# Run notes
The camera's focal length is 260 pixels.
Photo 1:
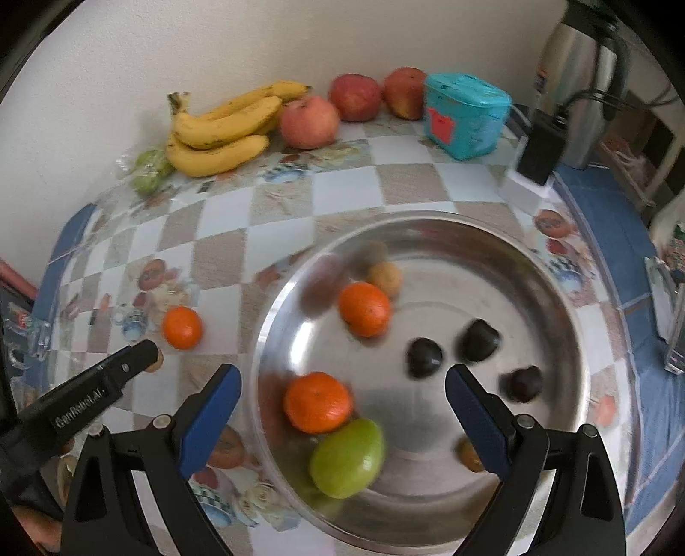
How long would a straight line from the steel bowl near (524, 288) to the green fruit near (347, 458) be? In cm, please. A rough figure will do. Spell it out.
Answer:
Seventeen centimetres
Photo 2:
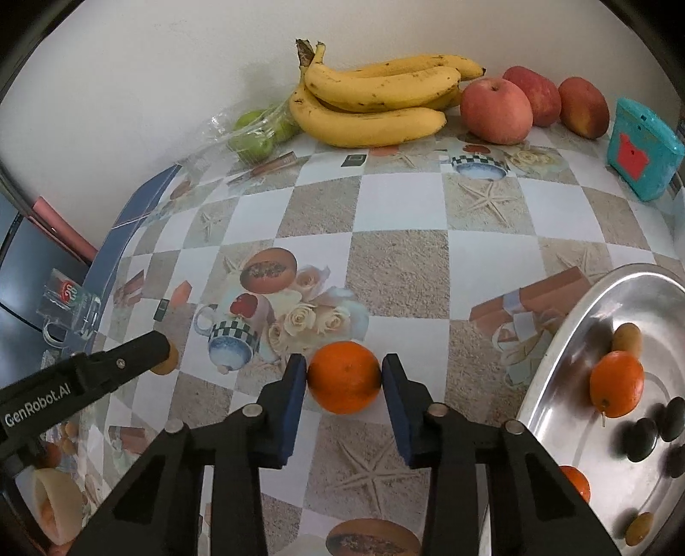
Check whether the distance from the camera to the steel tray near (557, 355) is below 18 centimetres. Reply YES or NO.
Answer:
YES
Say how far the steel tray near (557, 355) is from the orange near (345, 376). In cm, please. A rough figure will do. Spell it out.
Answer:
Ten centimetres
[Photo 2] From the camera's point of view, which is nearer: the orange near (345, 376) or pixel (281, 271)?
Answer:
The orange near (345, 376)
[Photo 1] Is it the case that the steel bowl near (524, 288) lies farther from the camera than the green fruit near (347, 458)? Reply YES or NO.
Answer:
YES
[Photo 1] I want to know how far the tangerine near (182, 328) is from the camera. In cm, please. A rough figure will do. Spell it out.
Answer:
Eighteen centimetres
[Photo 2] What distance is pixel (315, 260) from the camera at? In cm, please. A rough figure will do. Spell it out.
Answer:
Eighteen centimetres
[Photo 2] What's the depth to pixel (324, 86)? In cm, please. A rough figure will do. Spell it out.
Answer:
Twenty centimetres
